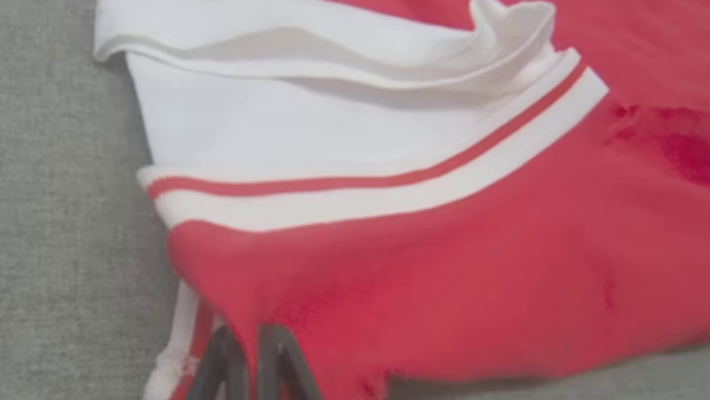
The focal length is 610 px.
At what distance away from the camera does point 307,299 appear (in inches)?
4.87

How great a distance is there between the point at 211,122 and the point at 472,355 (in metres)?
0.081

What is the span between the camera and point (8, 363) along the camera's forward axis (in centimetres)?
10.2

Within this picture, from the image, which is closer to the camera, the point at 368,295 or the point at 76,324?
the point at 76,324

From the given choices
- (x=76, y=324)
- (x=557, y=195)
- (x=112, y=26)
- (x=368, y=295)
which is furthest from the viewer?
(x=557, y=195)

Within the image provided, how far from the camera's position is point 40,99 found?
0.473ft

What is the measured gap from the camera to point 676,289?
0.576ft

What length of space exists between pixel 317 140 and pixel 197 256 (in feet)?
0.169

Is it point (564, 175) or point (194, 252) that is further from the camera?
point (564, 175)

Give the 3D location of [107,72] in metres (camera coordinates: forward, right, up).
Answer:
(0.159, -0.064, 0.033)

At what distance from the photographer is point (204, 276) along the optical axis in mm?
113

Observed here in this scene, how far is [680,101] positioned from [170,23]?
18.1 cm

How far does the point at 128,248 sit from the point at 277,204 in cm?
3.3

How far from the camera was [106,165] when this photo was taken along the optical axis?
139 millimetres

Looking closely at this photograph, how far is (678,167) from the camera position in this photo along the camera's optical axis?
0.219 meters

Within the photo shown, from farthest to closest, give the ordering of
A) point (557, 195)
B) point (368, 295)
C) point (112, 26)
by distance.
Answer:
point (557, 195), point (112, 26), point (368, 295)

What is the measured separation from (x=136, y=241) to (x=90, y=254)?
0.035 feet

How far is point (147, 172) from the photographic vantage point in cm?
12.7

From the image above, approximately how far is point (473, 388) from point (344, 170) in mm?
59

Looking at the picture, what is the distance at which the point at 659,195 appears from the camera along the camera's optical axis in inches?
7.69

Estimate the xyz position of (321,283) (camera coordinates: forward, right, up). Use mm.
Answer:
(126, -7, -17)

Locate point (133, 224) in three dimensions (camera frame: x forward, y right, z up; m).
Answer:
(0.131, -0.048, -0.005)

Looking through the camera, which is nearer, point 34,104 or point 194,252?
point 194,252
